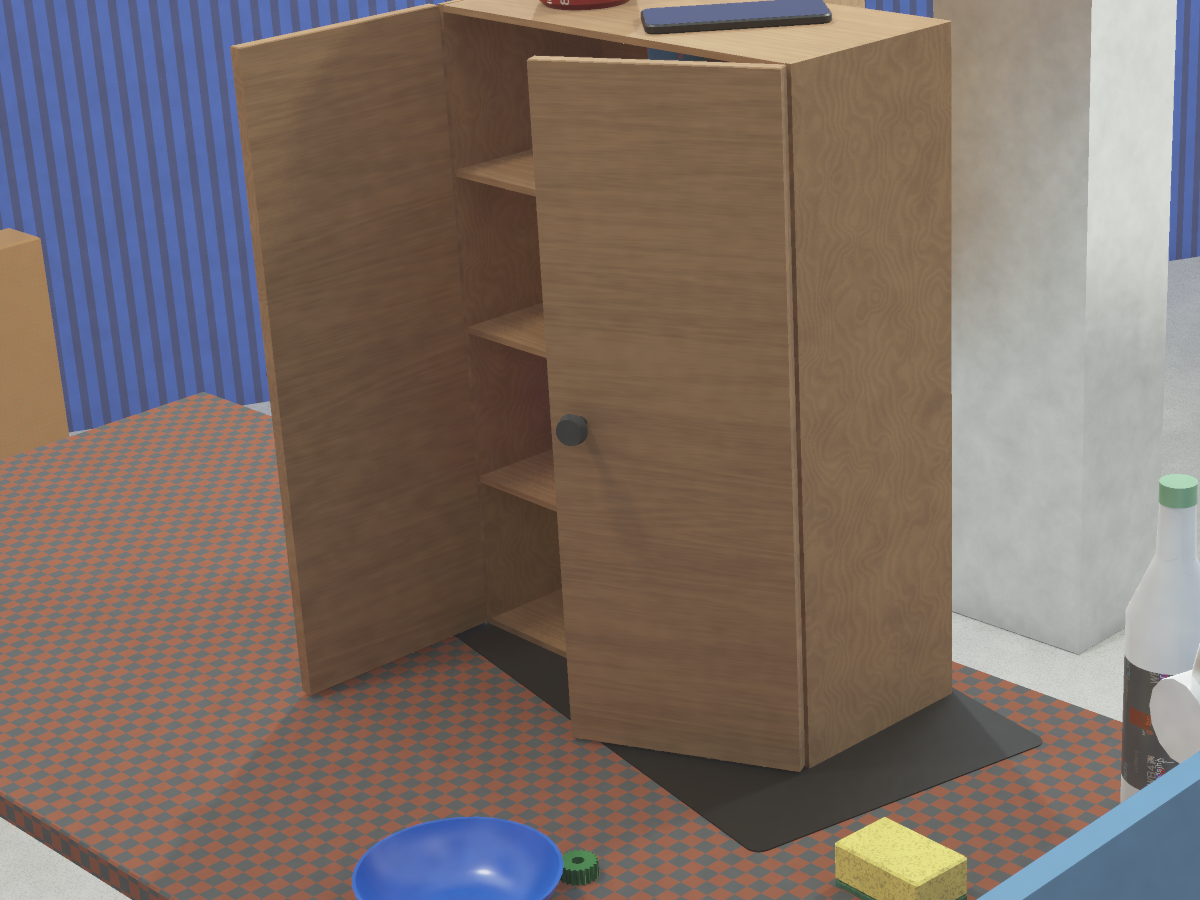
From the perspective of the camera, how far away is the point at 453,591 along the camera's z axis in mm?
2363

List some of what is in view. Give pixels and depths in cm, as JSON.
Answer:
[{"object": "phone", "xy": [734, 16], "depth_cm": 201.3}, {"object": "gear", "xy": [579, 868], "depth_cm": 193.8}]

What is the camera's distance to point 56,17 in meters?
5.122

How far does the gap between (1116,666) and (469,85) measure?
2230 millimetres

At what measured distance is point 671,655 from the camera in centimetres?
209.3

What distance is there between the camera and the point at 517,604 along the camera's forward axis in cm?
242.2

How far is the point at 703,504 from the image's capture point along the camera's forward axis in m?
2.025

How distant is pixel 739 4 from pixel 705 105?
203 mm

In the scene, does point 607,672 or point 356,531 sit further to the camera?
point 356,531

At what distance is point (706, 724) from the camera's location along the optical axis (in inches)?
82.85

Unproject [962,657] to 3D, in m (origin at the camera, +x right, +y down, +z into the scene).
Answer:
(0.628, 0.360, 4.145)

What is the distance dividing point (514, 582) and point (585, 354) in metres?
0.455

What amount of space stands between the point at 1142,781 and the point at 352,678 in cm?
77.3

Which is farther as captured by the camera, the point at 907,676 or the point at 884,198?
the point at 907,676

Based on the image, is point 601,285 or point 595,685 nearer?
point 601,285

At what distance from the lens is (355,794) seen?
2.099 metres

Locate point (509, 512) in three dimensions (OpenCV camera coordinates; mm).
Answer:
(-90, 62, 2384)

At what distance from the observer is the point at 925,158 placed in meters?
2.003
